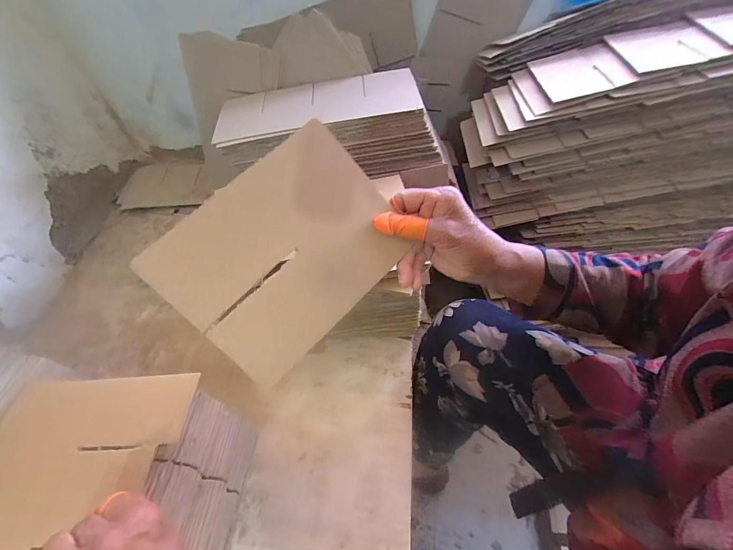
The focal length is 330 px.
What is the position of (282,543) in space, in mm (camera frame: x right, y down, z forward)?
(-103, 330, 410)

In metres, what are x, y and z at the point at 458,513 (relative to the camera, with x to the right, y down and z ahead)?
(0.189, 0.489, 0.684)

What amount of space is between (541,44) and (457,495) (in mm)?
877

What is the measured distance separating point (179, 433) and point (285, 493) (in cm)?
19.0

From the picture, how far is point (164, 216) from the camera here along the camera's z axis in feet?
2.655

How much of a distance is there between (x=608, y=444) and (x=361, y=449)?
0.291 m

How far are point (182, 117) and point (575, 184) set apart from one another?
34.99 inches

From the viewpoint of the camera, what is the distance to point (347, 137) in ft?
1.826

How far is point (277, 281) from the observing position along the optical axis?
0.290 meters

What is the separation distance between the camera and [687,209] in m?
0.597

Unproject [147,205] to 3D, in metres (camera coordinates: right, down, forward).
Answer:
(-0.538, -0.172, 0.821)

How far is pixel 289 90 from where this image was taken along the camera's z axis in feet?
2.018

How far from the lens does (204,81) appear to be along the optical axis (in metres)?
0.601

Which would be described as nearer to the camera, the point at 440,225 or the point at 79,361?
the point at 440,225

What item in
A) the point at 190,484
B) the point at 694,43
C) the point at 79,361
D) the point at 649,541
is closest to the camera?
the point at 649,541

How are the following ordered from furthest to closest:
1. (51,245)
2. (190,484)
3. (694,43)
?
(51,245) > (694,43) > (190,484)

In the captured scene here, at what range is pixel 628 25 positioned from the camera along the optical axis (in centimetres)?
54.0

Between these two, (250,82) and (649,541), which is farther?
(250,82)

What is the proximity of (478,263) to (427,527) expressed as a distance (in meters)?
0.633

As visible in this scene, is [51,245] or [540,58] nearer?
[540,58]

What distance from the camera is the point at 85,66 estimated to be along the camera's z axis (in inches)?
28.23

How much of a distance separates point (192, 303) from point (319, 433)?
0.304m

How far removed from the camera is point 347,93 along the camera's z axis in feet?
1.893
